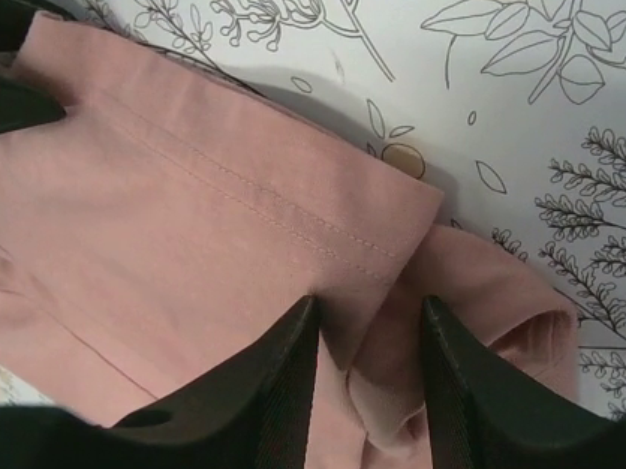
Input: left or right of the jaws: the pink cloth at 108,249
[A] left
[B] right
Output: A
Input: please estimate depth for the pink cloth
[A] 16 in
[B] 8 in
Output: B
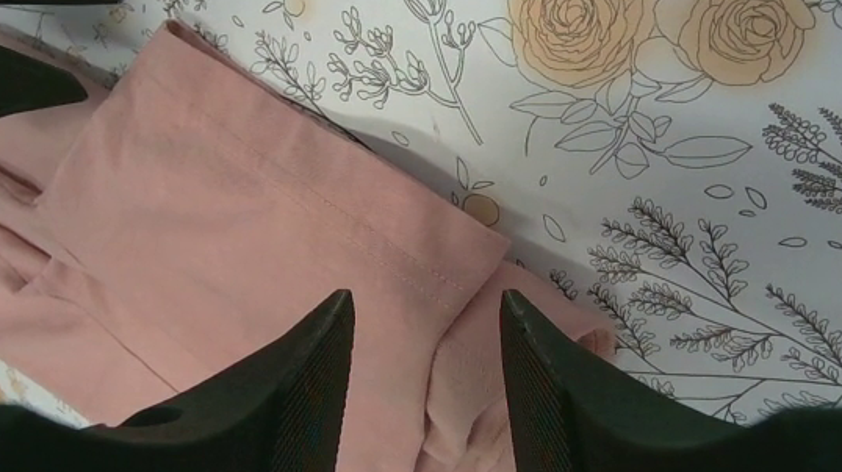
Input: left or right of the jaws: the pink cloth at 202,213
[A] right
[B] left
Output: B
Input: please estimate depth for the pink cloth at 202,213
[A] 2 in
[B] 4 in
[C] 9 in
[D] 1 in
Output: C
